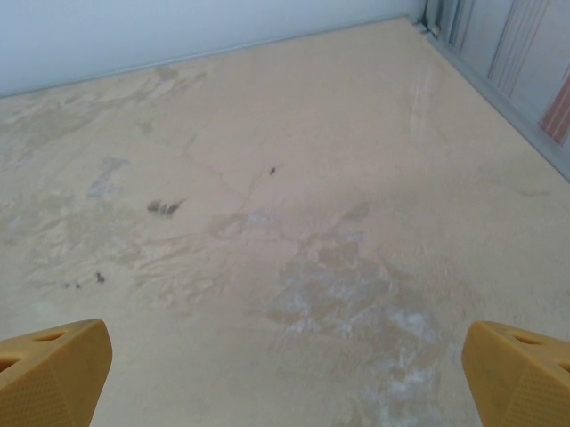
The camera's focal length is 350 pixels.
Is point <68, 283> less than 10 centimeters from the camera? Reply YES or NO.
NO
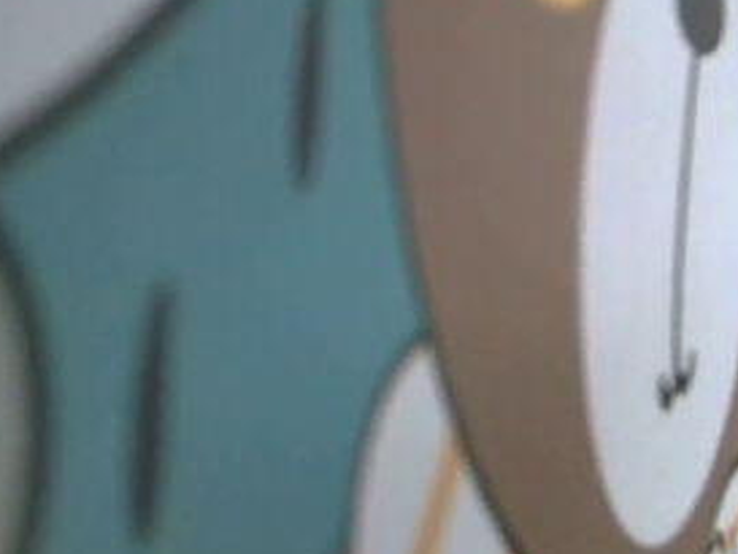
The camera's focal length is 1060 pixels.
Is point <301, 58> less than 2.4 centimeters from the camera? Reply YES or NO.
NO
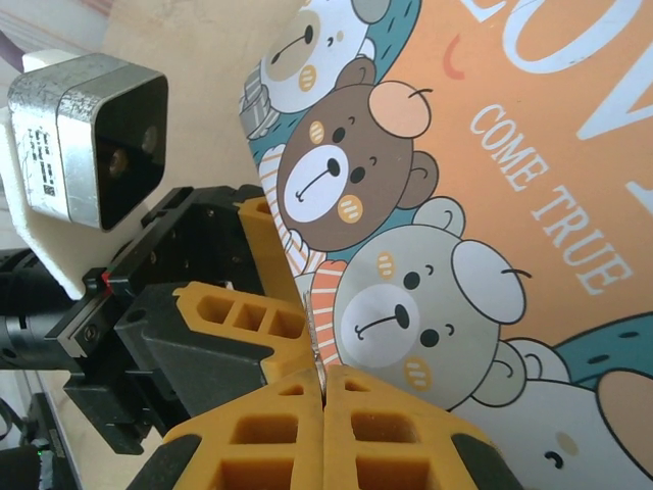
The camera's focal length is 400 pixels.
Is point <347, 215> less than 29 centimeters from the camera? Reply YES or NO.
YES
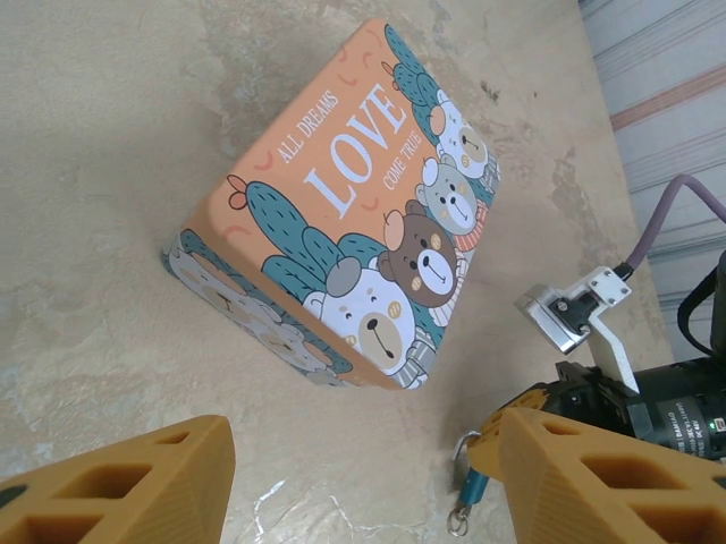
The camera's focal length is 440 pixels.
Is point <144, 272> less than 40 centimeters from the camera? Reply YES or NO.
YES
